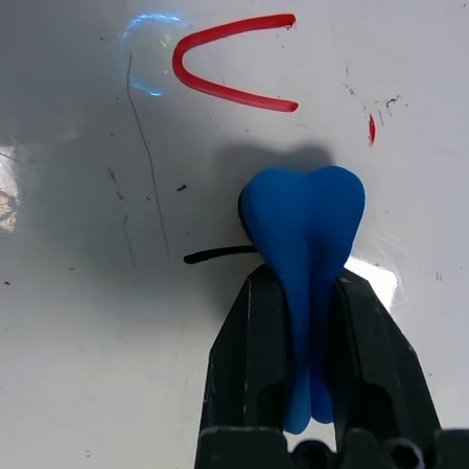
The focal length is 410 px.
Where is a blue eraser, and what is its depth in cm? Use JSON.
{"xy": [303, 225], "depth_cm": 10.8}
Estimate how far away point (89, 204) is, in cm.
12.0
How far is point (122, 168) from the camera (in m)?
0.12
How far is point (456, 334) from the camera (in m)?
0.15
